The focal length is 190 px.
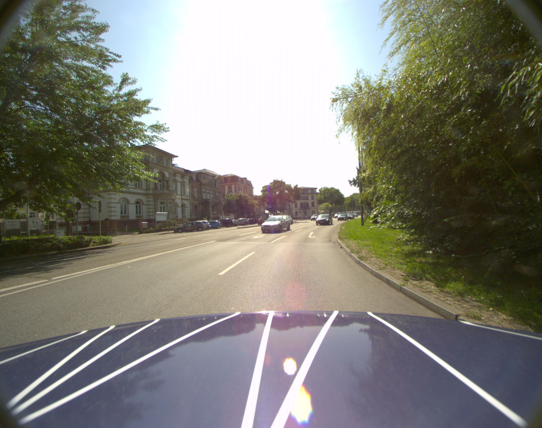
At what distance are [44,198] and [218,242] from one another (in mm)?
11898

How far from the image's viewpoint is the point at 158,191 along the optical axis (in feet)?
111

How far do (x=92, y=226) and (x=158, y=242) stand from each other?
2032 cm

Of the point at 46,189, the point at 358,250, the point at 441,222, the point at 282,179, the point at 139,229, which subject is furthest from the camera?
the point at 282,179

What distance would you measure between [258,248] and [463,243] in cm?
739

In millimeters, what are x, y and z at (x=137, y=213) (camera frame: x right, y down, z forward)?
(-23643, -515, 33453)

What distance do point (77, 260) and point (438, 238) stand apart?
14397 millimetres

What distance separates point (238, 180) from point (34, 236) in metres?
59.2

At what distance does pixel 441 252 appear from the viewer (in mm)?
4672

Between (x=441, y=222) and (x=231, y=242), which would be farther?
(x=231, y=242)

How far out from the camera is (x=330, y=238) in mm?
12555

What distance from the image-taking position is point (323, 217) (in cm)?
2804

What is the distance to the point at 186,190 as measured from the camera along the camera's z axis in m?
42.6

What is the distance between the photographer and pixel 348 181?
21.4 meters

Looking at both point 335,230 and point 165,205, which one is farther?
point 165,205

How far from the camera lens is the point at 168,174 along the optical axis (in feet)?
120

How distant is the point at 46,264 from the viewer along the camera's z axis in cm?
819

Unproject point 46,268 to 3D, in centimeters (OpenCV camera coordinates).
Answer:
(-880, 204, 742)

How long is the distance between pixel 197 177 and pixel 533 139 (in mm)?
49540

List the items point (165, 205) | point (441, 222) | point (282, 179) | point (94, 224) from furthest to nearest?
1. point (282, 179)
2. point (165, 205)
3. point (94, 224)
4. point (441, 222)

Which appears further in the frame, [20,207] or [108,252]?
[20,207]

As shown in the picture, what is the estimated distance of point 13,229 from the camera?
14969 mm

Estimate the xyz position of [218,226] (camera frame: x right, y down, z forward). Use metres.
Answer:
(-9.27, 1.84, 32.72)
